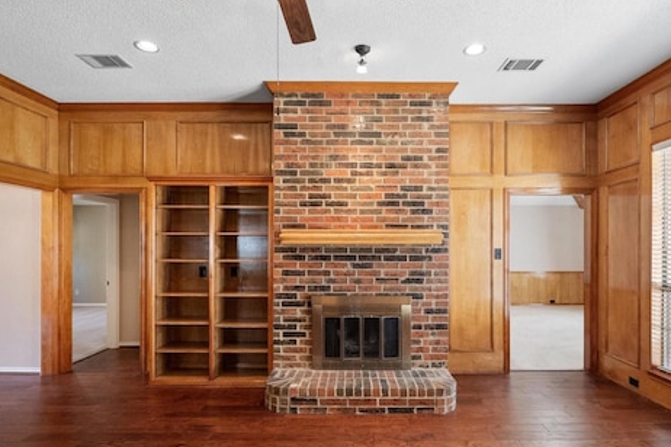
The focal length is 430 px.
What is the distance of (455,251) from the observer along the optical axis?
431cm

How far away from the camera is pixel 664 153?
3.40 meters

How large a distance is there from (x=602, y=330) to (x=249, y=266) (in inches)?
147

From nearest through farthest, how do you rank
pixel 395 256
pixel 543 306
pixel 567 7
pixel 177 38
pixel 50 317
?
pixel 567 7
pixel 177 38
pixel 395 256
pixel 50 317
pixel 543 306

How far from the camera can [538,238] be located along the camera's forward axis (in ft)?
31.5

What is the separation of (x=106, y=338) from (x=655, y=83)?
683cm

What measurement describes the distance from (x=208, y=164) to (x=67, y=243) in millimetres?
1724

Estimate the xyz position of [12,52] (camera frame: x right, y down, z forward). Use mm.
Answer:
(-2407, -1262, 3507)

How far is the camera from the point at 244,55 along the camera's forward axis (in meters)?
3.42

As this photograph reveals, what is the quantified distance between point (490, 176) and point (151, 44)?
127 inches

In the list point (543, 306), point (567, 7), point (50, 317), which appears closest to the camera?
point (567, 7)

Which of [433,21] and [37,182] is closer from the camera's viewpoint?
[433,21]

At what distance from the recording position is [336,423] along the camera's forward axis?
3.06m

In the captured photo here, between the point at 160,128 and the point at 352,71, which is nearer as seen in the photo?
the point at 352,71

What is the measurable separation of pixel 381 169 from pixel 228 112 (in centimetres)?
172

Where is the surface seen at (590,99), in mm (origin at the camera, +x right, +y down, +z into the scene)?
(2557, -1235, 4183)

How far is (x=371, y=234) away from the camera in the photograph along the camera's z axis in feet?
11.7

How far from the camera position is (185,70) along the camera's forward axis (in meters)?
3.72

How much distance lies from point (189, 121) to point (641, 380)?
4920 millimetres

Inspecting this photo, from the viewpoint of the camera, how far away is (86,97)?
14.7 feet

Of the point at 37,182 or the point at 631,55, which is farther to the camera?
the point at 37,182

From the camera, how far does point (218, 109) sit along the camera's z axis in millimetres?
4504

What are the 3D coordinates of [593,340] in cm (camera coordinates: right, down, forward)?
(271, 123, 420)
